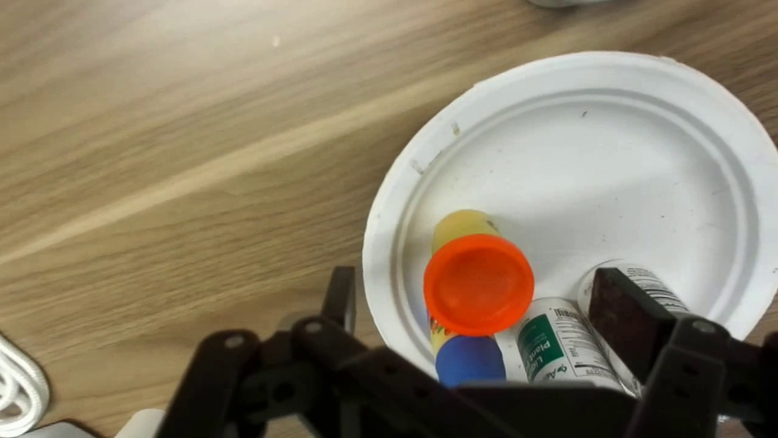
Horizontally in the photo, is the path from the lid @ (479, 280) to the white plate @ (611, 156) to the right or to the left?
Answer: right
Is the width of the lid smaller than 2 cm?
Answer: no
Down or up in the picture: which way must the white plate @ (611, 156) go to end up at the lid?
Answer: down
